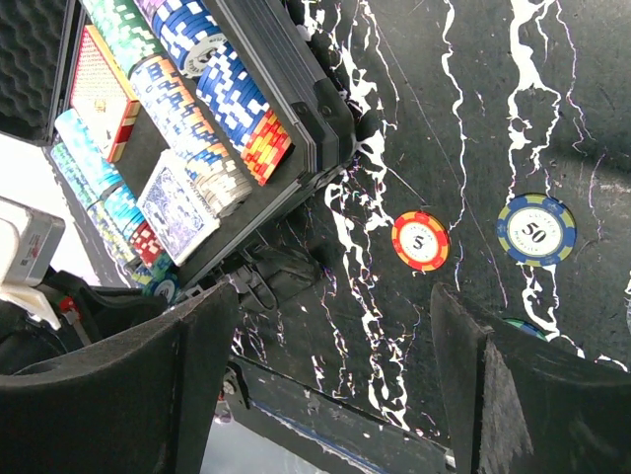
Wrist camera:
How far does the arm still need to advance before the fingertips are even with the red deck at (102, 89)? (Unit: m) In the pointing direction, the distance still to close between the jaws and the red deck at (102, 89) is 0.22 m.
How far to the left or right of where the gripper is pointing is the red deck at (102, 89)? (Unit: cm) Seen from the wrist camera, the red deck at (102, 89) is offset from the fingertips by 18 cm to the left.
